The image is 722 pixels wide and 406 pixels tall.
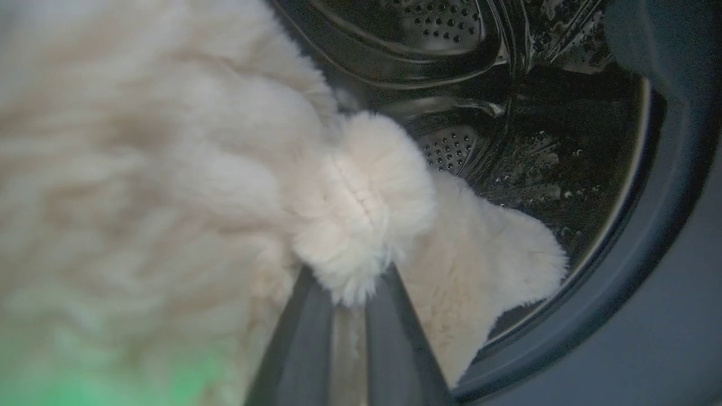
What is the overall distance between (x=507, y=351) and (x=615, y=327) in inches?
2.57

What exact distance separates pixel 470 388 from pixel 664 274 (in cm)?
13.0

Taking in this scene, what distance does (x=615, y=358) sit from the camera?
14.4 centimetres

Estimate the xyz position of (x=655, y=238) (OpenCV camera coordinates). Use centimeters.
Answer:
(15.1, 1.2, 13.3)

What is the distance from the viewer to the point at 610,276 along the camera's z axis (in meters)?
0.15

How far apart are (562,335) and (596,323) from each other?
0.86 inches

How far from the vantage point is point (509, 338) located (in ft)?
0.62

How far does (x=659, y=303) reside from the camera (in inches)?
5.11

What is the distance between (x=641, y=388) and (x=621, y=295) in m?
0.05

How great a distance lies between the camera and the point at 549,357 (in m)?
0.17

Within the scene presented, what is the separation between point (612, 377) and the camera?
142mm

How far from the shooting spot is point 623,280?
0.15 meters

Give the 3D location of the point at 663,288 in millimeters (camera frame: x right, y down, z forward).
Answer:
(151, 37, 129)

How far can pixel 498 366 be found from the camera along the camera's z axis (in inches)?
7.34

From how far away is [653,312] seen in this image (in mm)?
132

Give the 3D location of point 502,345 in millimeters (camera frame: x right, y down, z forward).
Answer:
(101, 92, 191)
